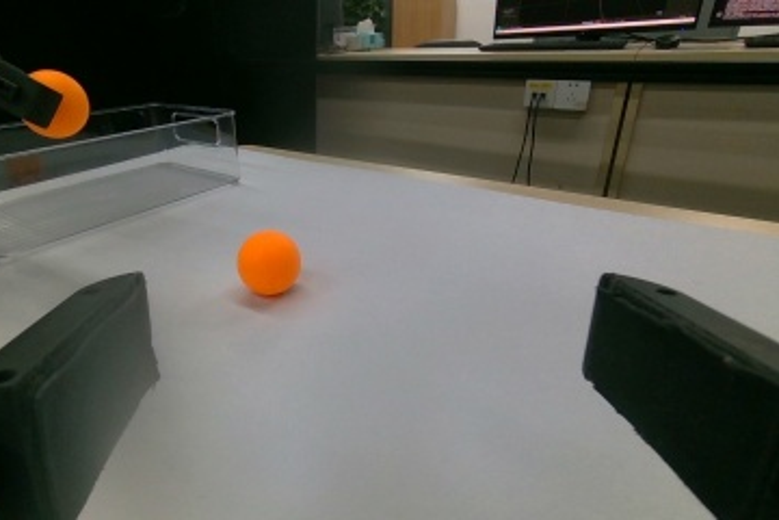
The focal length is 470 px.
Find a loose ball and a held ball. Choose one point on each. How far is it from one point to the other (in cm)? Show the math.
Loose ball: pixel (269, 263), depth ≈ 27.6 cm
Held ball: pixel (59, 102), depth ≈ 26.7 cm
Difference in the image plane ≈ 15.0 cm
Depth difference = 27.6 - 26.7 = 0.9 cm
Straight-line distance = sqrt(difference in the image plane^2 + depth difference^2) = sqrt(15.0^2 + 0.9^2) = 15.0 cm
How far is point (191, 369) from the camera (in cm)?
23.6
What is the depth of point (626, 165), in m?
1.361
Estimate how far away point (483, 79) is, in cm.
151.4
